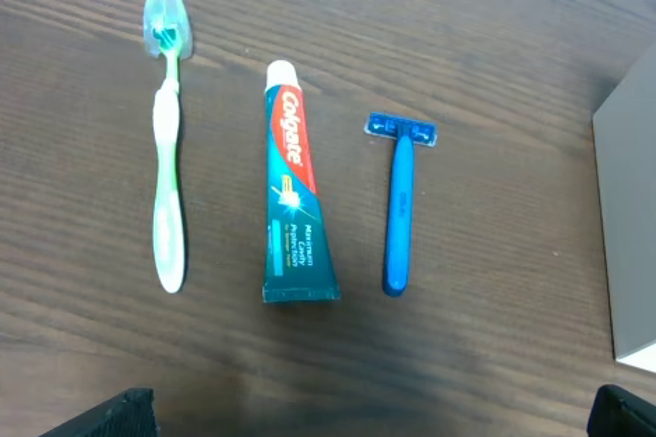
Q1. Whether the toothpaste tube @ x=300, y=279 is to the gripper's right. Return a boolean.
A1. False

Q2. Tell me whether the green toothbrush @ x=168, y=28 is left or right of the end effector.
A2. Hmm, left.

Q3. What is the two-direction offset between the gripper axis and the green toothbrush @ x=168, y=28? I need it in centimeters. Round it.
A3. You'd move 11 cm left and 7 cm up.

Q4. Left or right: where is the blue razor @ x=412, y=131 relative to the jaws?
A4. Right, judging by the image.

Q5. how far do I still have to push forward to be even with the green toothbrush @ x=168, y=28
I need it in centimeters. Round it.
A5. 22 cm from the fingertips.

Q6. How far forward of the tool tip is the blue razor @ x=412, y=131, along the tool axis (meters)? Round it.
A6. The blue razor @ x=412, y=131: 0.20 m.

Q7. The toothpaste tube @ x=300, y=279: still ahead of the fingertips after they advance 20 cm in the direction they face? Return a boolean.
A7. False

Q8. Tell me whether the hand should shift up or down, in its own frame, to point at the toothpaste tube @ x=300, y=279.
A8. The gripper should go down.

